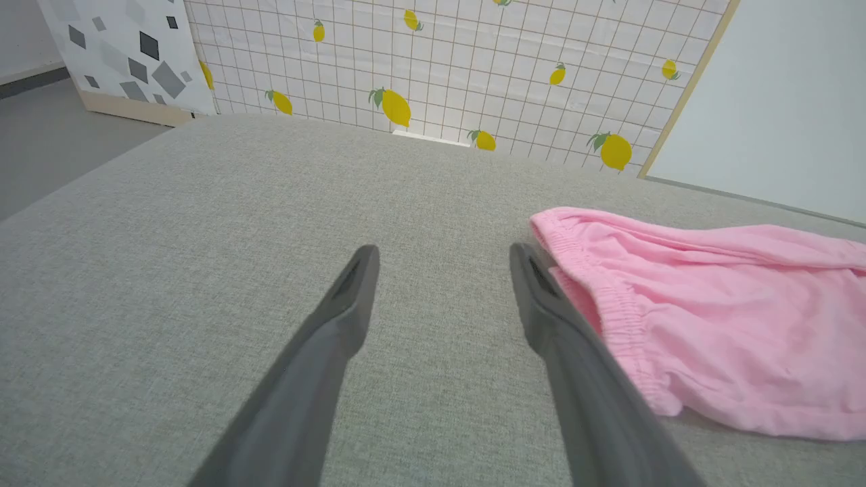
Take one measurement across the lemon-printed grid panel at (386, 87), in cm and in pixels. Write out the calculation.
Physical size ≈ 111.5 cm
Endpoints: (215, 87), (687, 87)
Size in pixels = 687 − 215 = 472 px
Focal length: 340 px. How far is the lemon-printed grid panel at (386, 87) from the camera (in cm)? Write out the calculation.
Depth = focal length × physical size / size in pixels = 340 × 111.5 / 472 = 80.3 cm
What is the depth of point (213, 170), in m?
0.290
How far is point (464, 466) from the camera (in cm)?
14.3
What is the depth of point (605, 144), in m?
0.769
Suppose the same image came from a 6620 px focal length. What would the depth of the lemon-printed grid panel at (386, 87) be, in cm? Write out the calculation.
Depth = focal length × physical size / size in pixels = 6620 × 111.5 / 472 = 1563.8 cm
